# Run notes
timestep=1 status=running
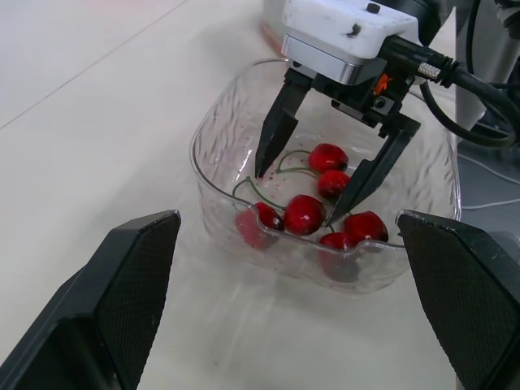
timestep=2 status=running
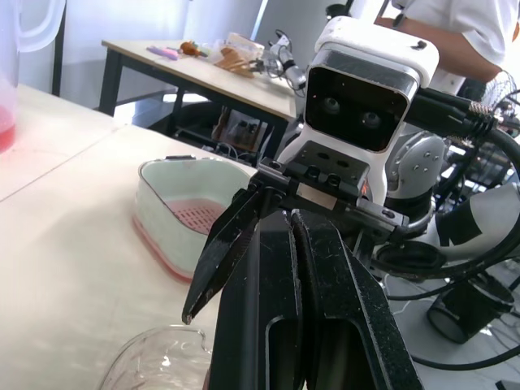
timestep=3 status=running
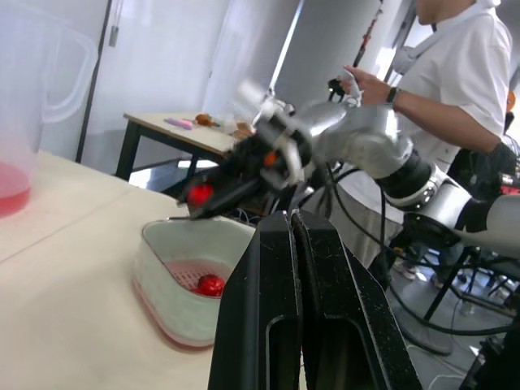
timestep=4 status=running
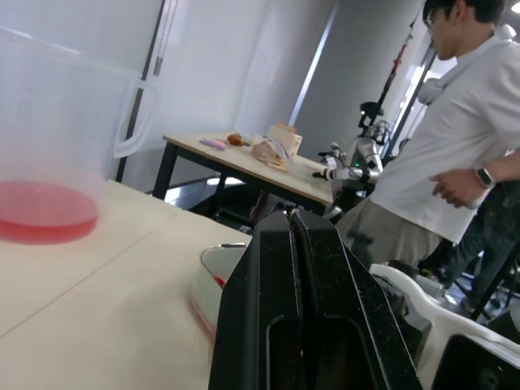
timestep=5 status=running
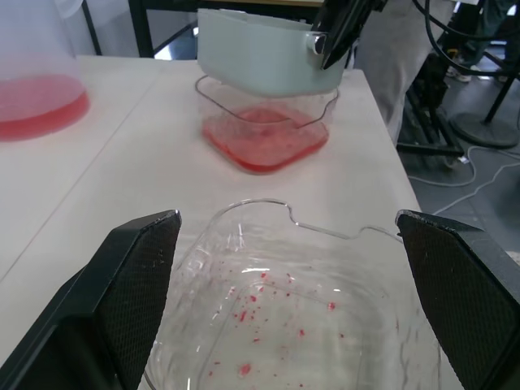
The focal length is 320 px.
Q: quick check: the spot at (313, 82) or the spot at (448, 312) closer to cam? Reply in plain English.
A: It looks like the spot at (448, 312) is nearer.
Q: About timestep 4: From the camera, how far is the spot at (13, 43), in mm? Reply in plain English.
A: 347mm.
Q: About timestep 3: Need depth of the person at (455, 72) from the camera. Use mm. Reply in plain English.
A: Close to 822mm.
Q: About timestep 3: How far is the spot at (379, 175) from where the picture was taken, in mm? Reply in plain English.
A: 357mm.
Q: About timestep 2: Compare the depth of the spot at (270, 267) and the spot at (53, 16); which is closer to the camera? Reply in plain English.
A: That would be the spot at (270, 267).
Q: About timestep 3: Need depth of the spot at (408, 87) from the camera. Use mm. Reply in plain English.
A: Its depth is about 895mm.
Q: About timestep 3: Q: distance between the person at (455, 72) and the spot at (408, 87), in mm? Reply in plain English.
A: Somewhere around 115mm.
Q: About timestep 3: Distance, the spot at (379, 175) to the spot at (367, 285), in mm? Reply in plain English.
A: I get 315mm.
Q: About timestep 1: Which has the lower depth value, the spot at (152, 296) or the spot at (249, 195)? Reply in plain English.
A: The spot at (152, 296) is nearer.
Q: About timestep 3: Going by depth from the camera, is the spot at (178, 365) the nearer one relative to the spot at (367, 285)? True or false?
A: False
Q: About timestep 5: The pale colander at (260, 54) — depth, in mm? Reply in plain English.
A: I'd say 296mm.
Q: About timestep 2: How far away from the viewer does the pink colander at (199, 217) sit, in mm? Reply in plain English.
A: Approximately 403mm.
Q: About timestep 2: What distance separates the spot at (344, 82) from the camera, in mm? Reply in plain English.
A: It's roughly 116mm from the lens.
